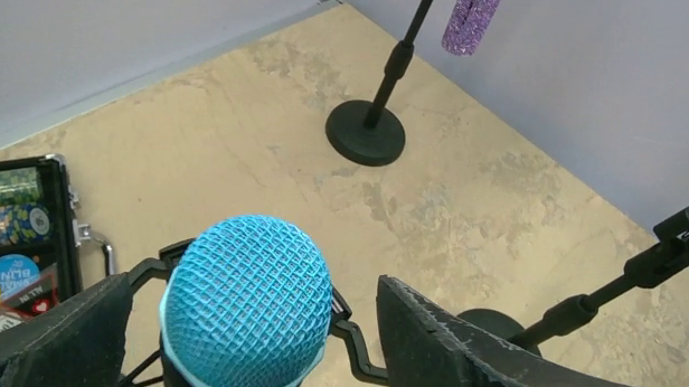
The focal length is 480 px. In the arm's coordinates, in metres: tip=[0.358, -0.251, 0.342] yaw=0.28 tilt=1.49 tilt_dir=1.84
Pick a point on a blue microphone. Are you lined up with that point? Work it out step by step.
Blue microphone: pixel (246, 298)
Spot straight below the gripper: (253, 286)
Gap right in the image ~ -0.004 m
Gap up in the image ~ -0.017 m
Image right, in the arm's axes = (cos(yaw), sin(yaw)) = (cos(0.28), sin(0.28)) = (0.961, 0.276)
Image up, in the arm's axes = (-sin(yaw), cos(yaw)) = (-0.276, 0.961)
Move = gap right * image right + gap up * image up = -0.004 * (0.961, 0.276) + (-0.017) * (-0.276, 0.961) = (0.001, -0.017) m
New position = tip + move = (0.358, -0.251) + (0.001, -0.017) = (0.359, -0.268) m
Length of the move = sqrt(0.001**2 + (-0.017)**2) = 0.017 m
Lined up (within 0.02 m)? 0.017 < 0.02, so yes
